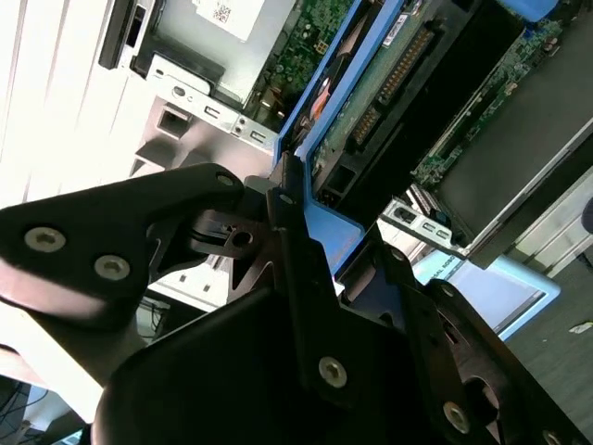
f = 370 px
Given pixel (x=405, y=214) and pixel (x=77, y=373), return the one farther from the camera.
pixel (x=405, y=214)

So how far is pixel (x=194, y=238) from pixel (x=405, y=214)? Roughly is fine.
0.24 m

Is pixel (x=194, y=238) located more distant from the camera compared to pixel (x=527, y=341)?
no

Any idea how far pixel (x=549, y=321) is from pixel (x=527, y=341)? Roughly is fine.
0.15 m

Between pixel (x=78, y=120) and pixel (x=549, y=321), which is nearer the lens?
pixel (x=78, y=120)

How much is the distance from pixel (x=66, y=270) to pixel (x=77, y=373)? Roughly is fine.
0.02 m

